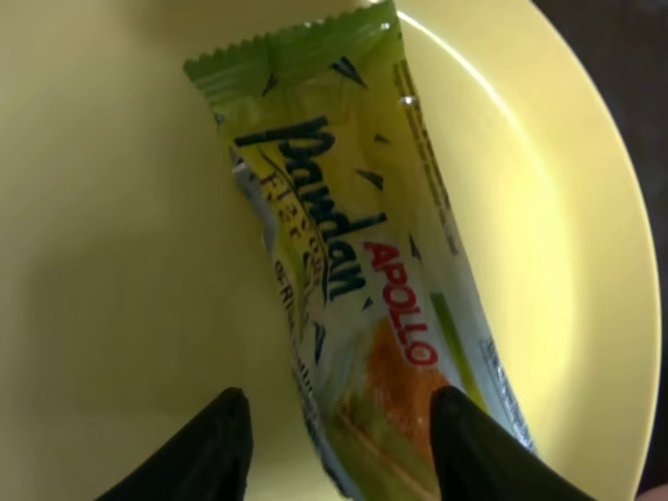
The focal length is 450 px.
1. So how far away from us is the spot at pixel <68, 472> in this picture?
Roughly 9.2 centimetres.
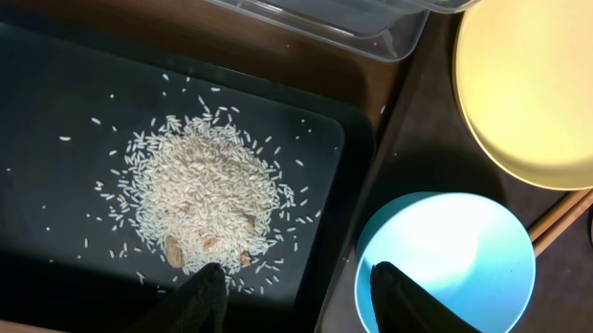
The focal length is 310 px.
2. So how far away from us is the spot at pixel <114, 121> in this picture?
Roughly 21.1 centimetres.
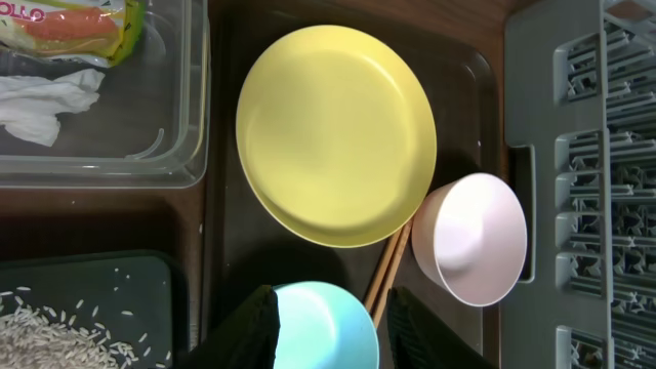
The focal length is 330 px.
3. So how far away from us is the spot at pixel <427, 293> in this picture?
Roughly 32.9 centimetres.
